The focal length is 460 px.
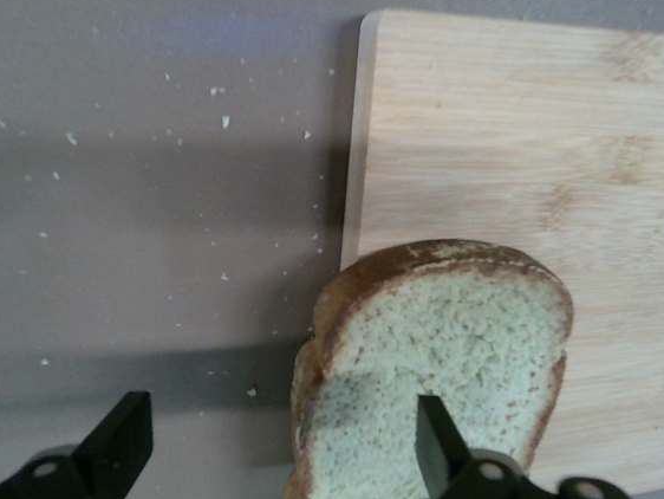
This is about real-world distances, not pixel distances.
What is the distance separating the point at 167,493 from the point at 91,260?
113 millimetres

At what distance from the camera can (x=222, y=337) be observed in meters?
0.178

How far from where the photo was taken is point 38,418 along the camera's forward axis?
0.170 metres

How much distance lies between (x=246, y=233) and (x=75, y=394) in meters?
0.090

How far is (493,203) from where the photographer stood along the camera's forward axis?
171 millimetres

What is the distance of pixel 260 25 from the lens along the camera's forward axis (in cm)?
14.1

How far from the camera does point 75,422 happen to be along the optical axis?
6.88 inches

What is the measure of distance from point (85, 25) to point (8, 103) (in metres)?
0.033

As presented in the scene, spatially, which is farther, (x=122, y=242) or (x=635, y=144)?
(x=635, y=144)

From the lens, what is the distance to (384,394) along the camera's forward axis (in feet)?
0.555

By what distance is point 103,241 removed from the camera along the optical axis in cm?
15.3

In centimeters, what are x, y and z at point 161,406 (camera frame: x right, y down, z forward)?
(-6.9, 6.3, 18.2)

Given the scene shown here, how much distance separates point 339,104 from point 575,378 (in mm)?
170

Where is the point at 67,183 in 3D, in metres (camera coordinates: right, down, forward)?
(-0.085, -0.021, 0.143)

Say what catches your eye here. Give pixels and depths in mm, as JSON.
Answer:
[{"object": "wooden cutting board", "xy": [505, 120], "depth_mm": 160}]

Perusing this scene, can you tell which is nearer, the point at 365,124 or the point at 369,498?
the point at 365,124

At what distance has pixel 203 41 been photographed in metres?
0.139
